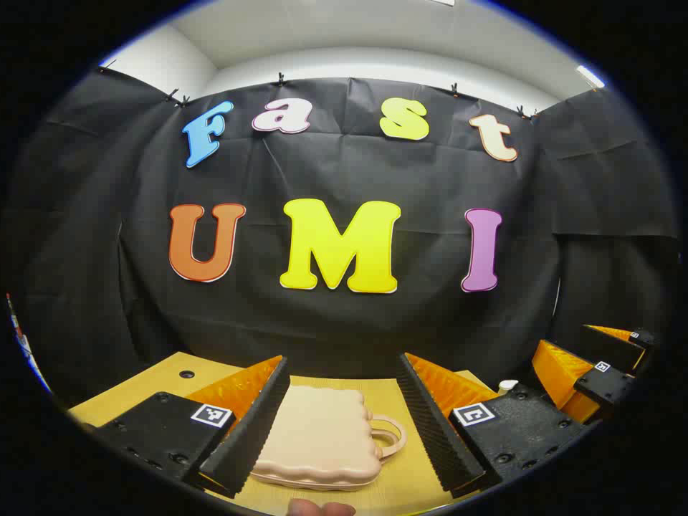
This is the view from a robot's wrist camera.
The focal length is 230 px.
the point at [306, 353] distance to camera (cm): 63.7
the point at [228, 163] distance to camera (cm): 64.3
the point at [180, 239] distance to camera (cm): 63.1
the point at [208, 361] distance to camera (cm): 58.5
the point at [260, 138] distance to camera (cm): 64.7
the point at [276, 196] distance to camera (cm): 64.4
